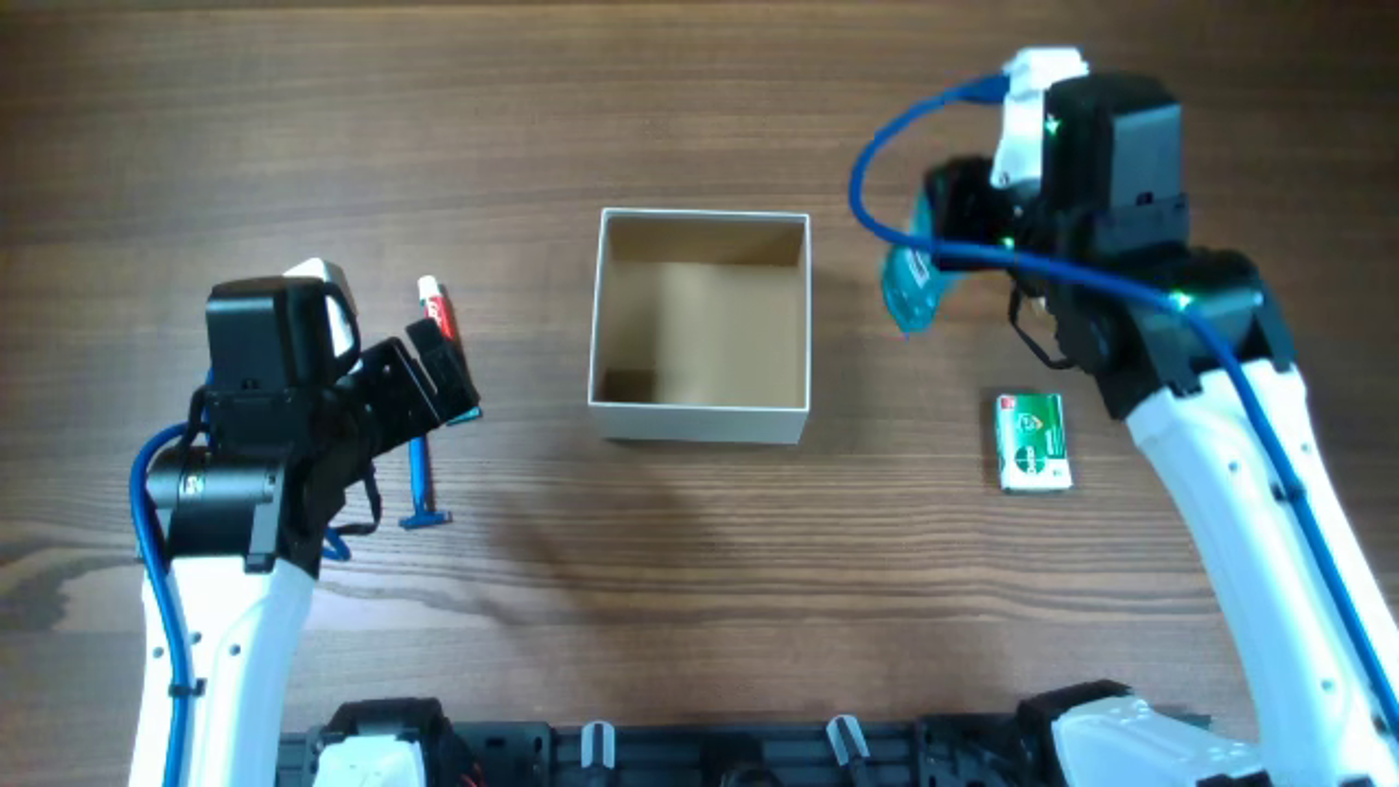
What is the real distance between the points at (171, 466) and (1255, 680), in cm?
50.4
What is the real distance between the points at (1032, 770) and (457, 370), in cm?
48.5
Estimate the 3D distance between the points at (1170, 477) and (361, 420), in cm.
44.1
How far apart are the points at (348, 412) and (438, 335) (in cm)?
9.1
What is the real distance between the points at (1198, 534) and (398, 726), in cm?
51.0
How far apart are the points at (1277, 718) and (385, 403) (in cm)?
51.0
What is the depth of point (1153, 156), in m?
0.470
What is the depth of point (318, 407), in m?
0.568
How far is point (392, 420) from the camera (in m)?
0.641
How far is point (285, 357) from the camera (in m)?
0.517
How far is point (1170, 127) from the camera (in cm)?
46.5
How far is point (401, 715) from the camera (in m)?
0.690
